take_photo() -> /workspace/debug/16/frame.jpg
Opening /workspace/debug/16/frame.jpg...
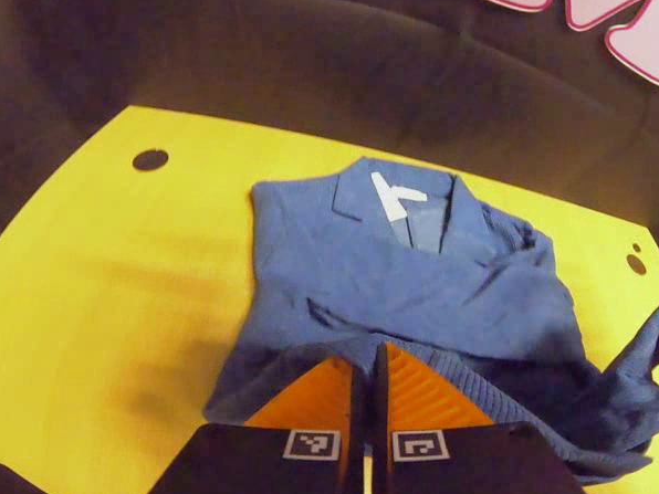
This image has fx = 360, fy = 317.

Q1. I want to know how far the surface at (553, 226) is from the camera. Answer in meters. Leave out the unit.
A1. 0.509

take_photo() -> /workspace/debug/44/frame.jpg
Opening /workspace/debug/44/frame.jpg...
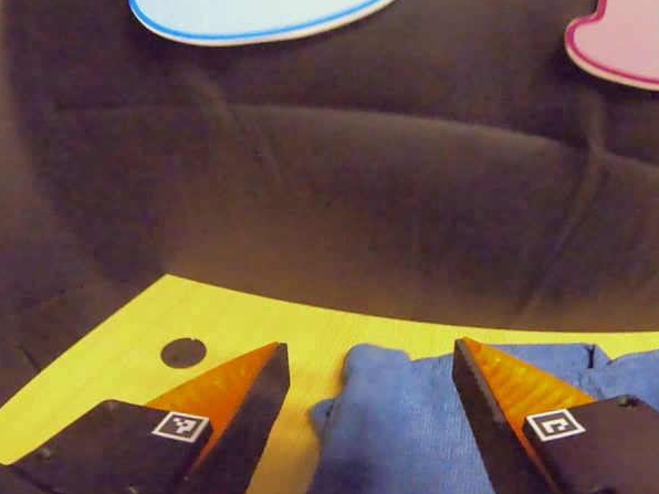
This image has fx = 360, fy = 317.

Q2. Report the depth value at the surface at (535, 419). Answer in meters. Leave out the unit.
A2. 0.066

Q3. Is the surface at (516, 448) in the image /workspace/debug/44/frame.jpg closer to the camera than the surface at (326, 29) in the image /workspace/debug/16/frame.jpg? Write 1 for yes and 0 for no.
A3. 1

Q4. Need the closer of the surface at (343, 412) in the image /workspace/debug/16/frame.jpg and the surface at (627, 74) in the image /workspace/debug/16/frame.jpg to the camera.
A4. surface at (343, 412) in the image /workspace/debug/16/frame.jpg

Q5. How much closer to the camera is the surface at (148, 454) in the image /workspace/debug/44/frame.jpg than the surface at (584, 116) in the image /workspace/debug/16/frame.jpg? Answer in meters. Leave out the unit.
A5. 0.322

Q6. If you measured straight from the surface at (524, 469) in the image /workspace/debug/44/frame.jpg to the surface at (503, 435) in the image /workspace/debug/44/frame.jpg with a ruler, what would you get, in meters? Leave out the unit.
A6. 0.017

